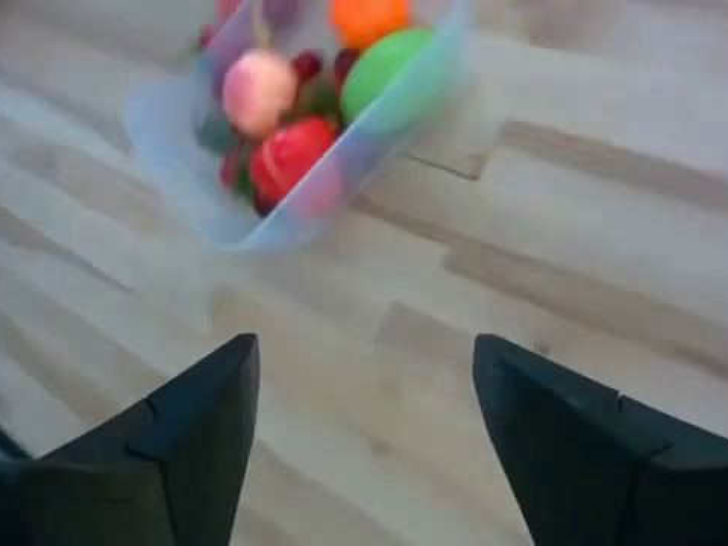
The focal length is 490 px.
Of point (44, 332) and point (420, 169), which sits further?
point (44, 332)

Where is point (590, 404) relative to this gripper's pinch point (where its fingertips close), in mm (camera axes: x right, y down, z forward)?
(30, 1, -34)

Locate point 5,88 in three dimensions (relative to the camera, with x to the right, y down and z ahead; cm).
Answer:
(-36.8, -18.9, 47.9)

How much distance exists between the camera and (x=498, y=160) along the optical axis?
0.305 metres

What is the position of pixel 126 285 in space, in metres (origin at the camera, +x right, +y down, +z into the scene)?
(-0.197, 0.011, 0.398)

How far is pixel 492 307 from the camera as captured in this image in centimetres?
30.0

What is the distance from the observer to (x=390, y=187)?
32.7cm

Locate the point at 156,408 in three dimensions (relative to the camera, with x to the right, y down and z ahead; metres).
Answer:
(-0.029, 0.019, 0.068)

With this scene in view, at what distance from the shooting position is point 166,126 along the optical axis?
395 mm

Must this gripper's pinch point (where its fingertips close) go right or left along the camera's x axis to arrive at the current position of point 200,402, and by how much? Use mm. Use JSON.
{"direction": "left", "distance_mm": 27}

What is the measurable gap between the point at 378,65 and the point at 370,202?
85 millimetres

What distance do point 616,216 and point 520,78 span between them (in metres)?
0.100

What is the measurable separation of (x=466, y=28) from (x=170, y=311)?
0.293 m

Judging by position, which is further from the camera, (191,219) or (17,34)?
(17,34)

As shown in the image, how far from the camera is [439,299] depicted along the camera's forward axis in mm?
312

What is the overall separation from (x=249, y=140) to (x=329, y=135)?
6.7 centimetres

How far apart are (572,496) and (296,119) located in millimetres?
278

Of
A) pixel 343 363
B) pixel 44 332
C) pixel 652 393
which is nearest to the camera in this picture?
pixel 652 393

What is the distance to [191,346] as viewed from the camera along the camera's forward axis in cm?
37.2

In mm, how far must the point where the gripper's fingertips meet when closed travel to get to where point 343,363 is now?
225

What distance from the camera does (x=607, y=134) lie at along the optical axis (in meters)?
0.285

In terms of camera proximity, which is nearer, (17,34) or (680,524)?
(680,524)

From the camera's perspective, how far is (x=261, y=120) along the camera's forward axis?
316 millimetres

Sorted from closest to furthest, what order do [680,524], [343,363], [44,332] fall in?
[680,524], [343,363], [44,332]

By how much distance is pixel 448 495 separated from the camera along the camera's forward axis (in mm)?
302

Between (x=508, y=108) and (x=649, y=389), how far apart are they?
6.97 inches

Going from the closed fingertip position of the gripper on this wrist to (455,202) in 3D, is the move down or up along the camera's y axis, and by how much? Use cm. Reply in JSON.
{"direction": "up", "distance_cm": 6.2}
